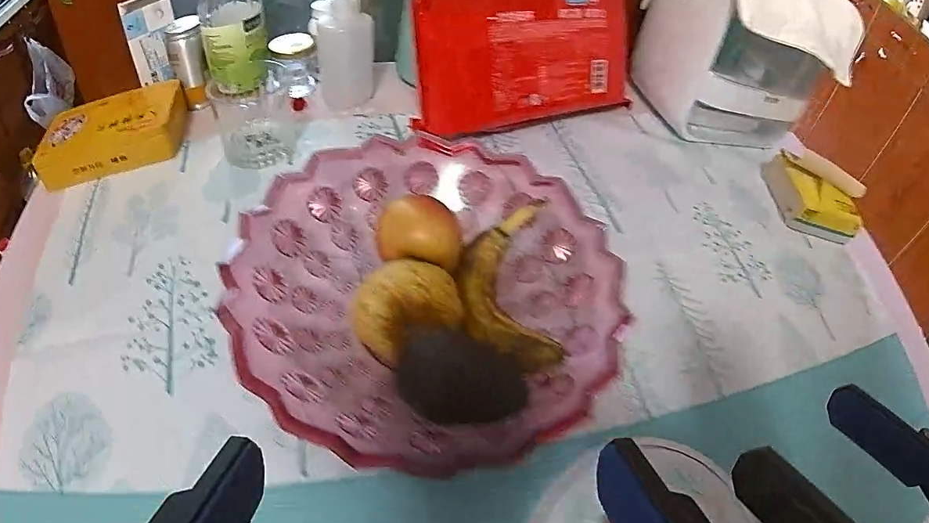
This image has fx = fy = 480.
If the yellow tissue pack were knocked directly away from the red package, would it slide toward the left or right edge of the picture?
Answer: right
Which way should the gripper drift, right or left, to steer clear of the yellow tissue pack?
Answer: left
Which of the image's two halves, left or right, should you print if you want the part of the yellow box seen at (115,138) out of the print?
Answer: right
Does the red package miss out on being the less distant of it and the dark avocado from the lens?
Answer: yes
